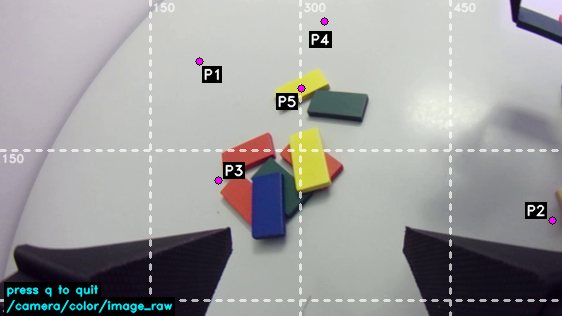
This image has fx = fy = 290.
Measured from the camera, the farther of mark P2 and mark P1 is mark P1.
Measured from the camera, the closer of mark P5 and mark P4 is mark P5.
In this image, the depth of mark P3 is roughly 0.22m.
